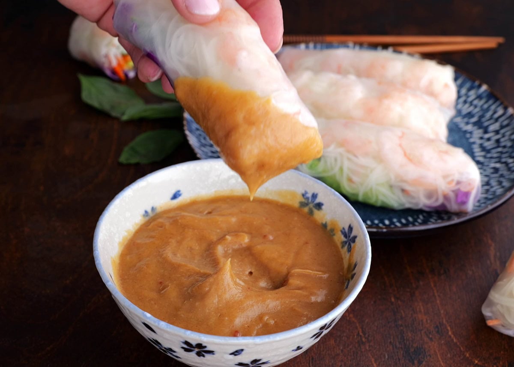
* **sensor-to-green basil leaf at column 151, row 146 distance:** 20 inches
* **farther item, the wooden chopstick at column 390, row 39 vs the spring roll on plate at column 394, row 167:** the wooden chopstick
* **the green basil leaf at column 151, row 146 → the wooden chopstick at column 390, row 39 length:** 9 inches
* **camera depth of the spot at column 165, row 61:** 14 inches
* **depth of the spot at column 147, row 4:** 14 inches
